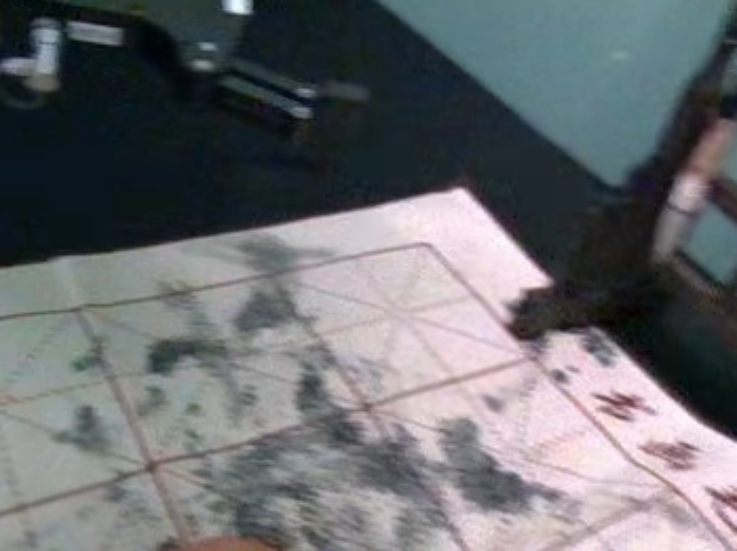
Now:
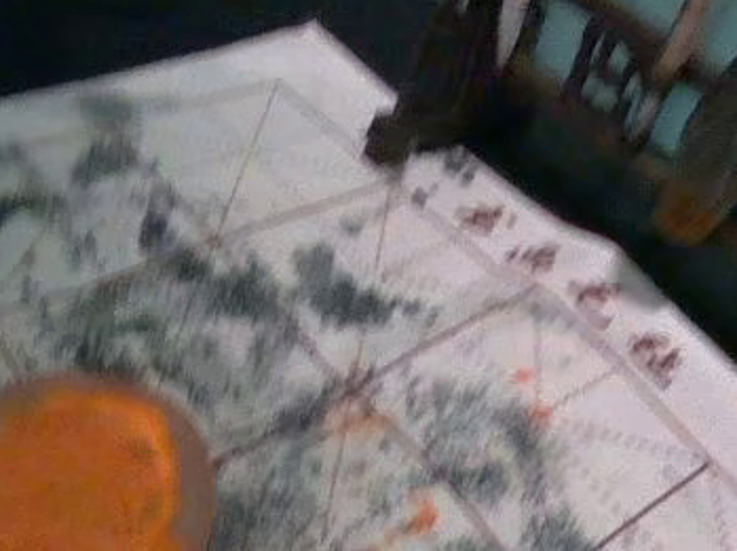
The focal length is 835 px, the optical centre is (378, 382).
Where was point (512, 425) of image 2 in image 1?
out of view
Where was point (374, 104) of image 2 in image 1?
[519, 276]
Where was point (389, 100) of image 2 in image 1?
[534, 273]
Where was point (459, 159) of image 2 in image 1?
[599, 341]
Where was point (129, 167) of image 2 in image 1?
[288, 322]
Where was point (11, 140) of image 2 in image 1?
[182, 283]
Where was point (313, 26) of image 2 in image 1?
[463, 190]
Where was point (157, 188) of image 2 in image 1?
[313, 346]
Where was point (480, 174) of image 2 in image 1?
[620, 359]
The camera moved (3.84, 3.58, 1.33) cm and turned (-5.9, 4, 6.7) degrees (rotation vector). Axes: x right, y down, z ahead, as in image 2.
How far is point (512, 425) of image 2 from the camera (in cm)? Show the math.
Same point in image 1: out of view, so can't triangulate
Depth by eye ~ 30.7 cm
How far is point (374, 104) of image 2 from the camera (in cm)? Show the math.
Same point in image 1: (519, 276)
Lens distortion: small
Without the rotation = (519, 276) rotated by (5.9, -4, -6.7) degrees = (443, 176)
Parallax in y = 176 - 104 = 72 px
Pixels from centre = 176 - 382 = -206 px
Depth = (focal length * move down - pixels from centre * move ahead) / parallax = (835 * 3.58 - (-206) * 1.33) / 72 = (2989.3 - (-273.98)) / 72 = 3263.28 / 72 = 45.3 cm
